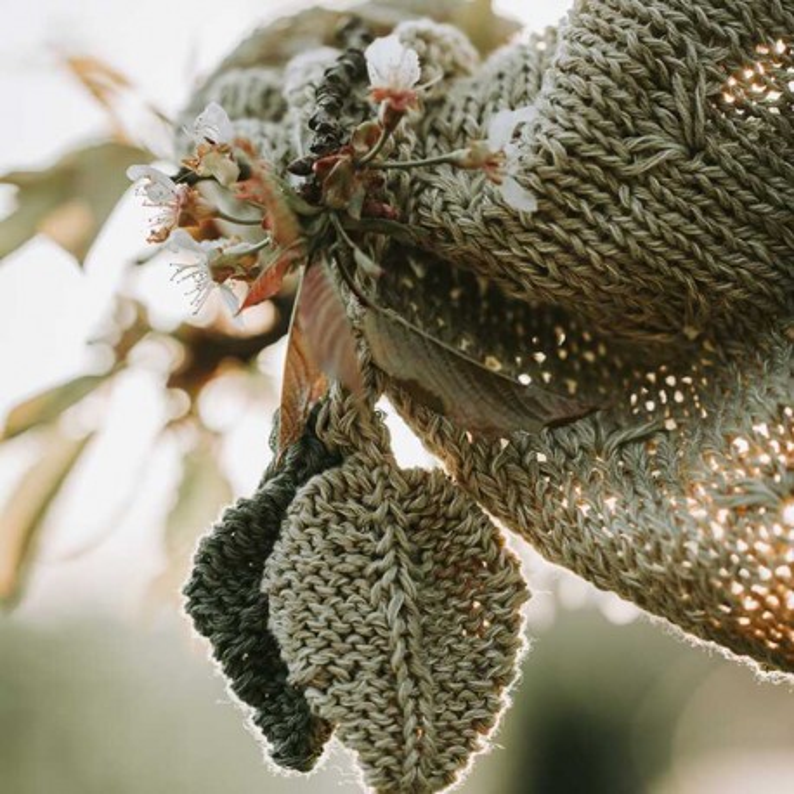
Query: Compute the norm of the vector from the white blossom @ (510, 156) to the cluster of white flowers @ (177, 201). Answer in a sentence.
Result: It comes to 7.5cm.
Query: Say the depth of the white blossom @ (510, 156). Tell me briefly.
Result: Around 37.9cm.
